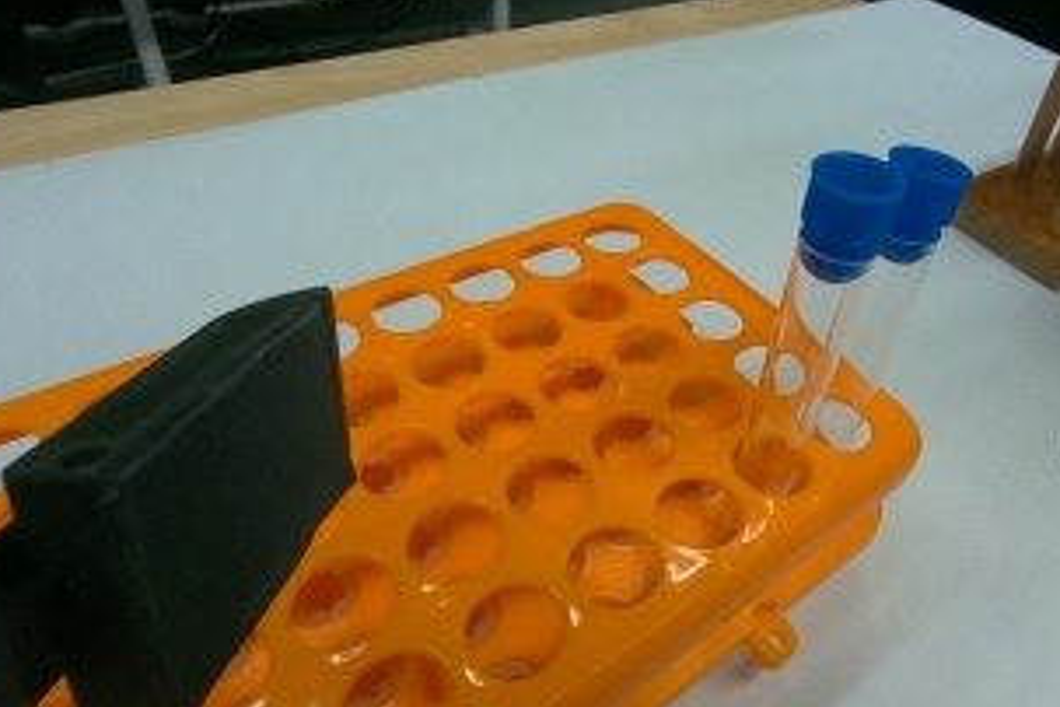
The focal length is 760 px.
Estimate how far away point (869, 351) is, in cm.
17.1
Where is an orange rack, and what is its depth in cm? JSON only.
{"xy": [550, 561], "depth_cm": 14.7}
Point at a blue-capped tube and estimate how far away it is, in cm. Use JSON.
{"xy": [855, 190], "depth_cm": 12.8}
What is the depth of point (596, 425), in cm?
17.5
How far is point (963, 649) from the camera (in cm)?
19.4
